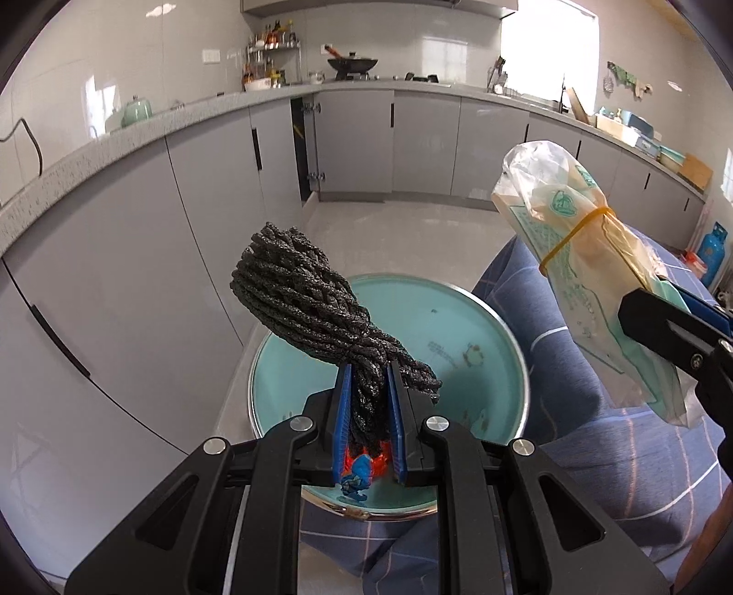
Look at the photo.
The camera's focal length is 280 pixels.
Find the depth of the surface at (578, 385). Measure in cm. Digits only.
16.0

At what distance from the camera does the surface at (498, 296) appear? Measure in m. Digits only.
0.283

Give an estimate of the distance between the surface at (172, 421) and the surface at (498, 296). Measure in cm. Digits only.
65.8

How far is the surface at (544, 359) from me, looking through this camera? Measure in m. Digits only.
0.197

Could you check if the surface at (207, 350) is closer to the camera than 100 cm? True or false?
true

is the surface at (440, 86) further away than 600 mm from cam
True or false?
true

